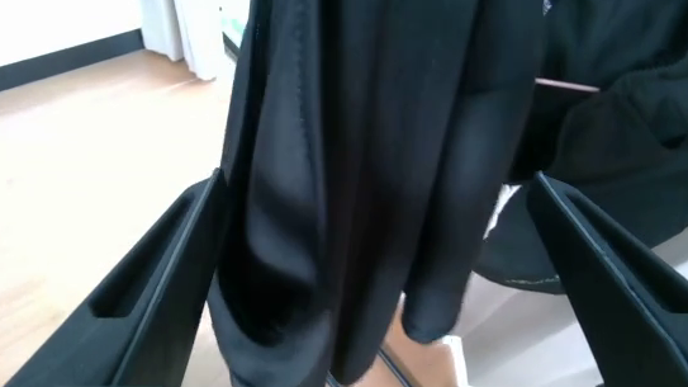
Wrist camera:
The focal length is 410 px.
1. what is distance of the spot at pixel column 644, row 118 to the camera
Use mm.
341 mm
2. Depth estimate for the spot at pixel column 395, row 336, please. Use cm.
112.7 cm
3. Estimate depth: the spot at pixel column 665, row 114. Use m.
0.335 m
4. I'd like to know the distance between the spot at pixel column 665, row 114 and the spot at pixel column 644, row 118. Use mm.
15 mm
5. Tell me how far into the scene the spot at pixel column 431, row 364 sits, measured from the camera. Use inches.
43.5 in
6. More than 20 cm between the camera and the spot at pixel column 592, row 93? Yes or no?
Yes
